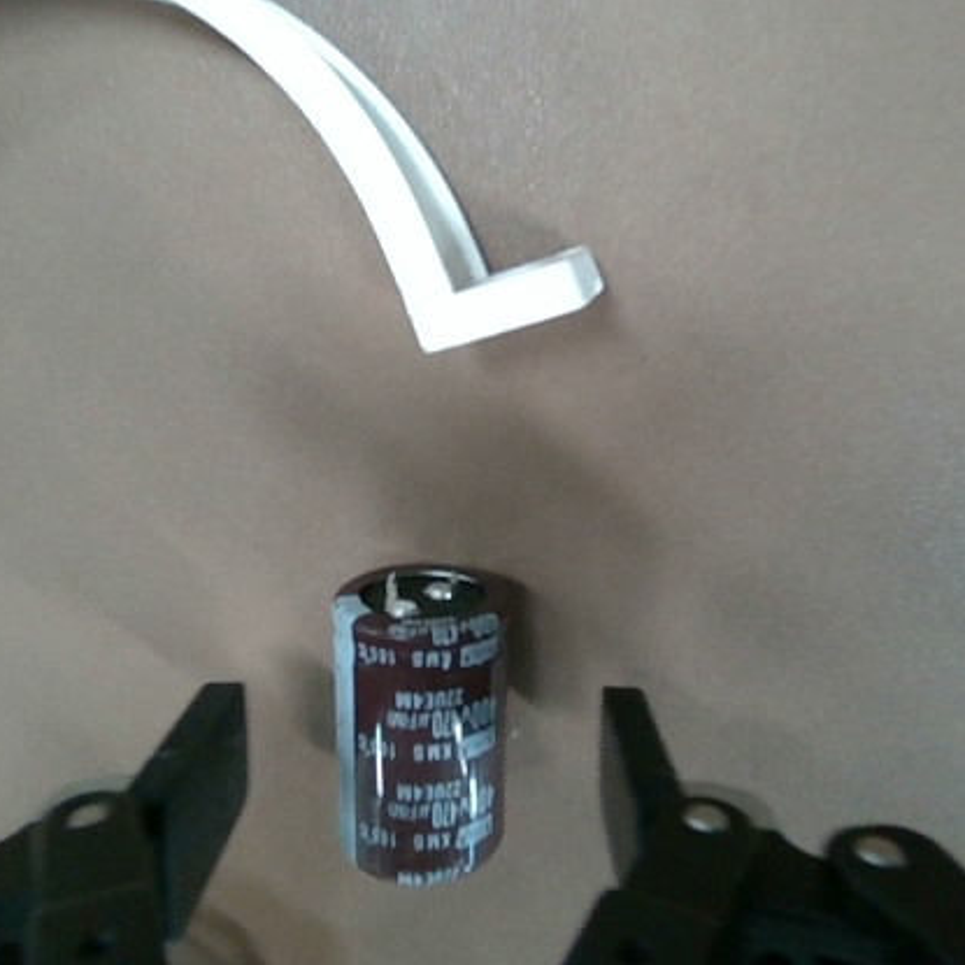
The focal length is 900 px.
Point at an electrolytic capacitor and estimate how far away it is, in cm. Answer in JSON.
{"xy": [419, 628], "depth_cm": 14.3}
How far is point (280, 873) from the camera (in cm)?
18.7
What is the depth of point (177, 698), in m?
0.182
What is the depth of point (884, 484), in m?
0.156
